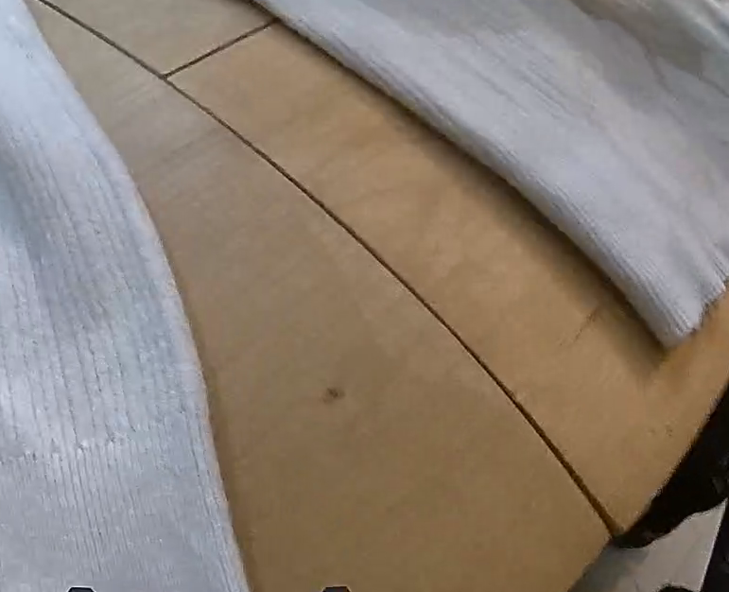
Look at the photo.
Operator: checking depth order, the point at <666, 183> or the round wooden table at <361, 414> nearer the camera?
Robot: That's the round wooden table at <361, 414>.
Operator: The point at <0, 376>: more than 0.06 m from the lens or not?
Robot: yep
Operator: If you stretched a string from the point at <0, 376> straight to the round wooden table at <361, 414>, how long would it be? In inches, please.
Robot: My estimate is 3.8 in.
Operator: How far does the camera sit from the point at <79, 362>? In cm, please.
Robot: Looks like 13.6 cm.
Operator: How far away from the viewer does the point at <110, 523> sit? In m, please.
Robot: I'd say 0.121 m.
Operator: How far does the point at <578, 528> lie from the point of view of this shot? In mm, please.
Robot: The point at <578, 528> sits about 151 mm away.
